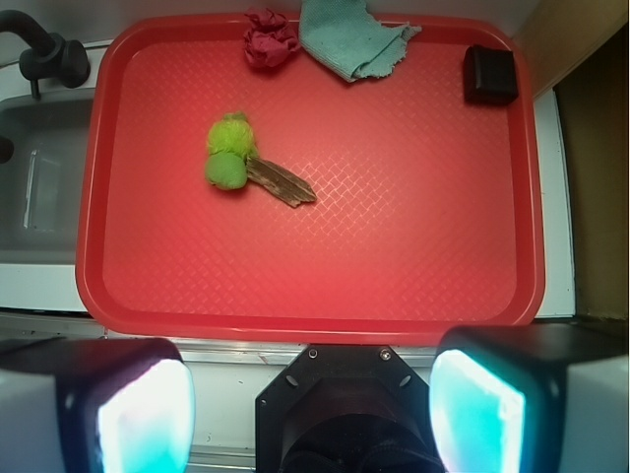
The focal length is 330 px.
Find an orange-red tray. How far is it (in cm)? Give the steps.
Location: (395, 266)
Edges: (85, 172), (539, 183)
Apparent size = √((539 - 85)² + (183 - 172)²) = 454 px
Actual size ≈ 40.9 cm
Distance = focal length × actual size / apparent size = 330 × 40.9 / 454 = 29.7 cm
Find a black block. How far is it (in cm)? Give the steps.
Location: (488, 74)
Edges: (490, 48), (490, 103)
Apparent size = 103 - 48 = 55 px
Actual size ≈ 5.0 cm
Distance = focal length × actual size / apparent size = 330 × 5.0 / 55 = 30.0 cm
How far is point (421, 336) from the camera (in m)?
0.265
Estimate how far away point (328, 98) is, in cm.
30.2
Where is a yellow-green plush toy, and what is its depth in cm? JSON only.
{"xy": [227, 151], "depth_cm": 27.1}
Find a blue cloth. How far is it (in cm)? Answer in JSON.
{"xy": [354, 38], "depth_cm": 30.0}
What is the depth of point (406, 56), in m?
0.305
